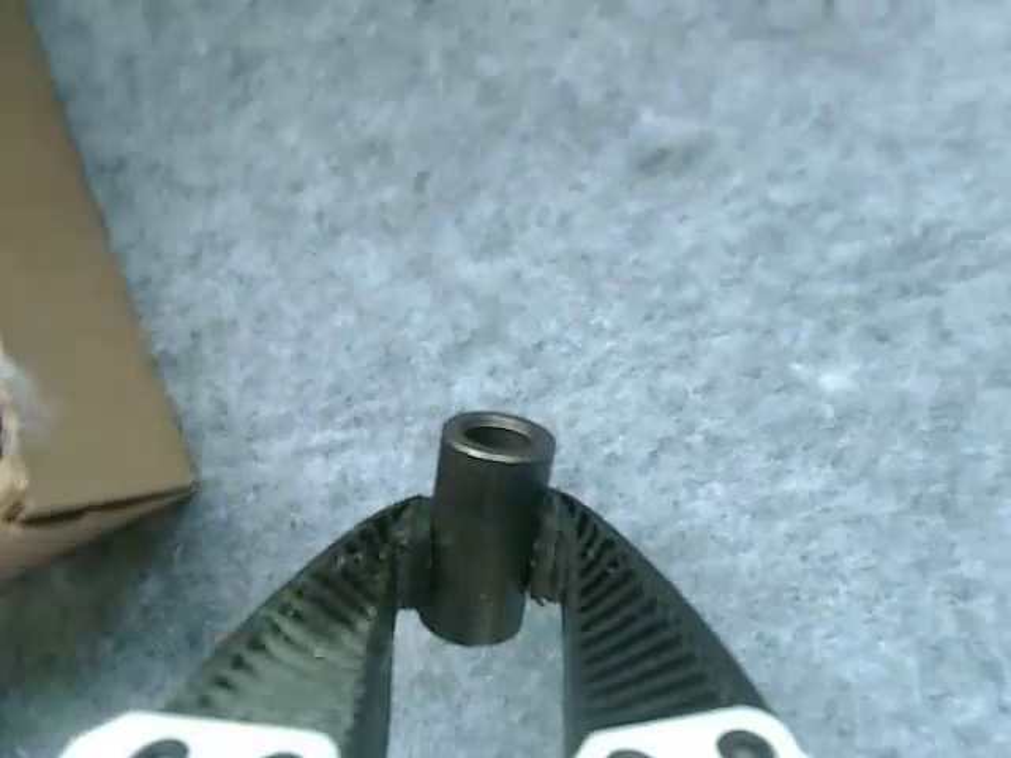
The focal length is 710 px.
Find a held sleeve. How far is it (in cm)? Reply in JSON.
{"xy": [482, 545], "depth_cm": 11.0}
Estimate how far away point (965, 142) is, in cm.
13.9
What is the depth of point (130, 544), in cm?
17.0
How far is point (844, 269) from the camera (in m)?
0.142
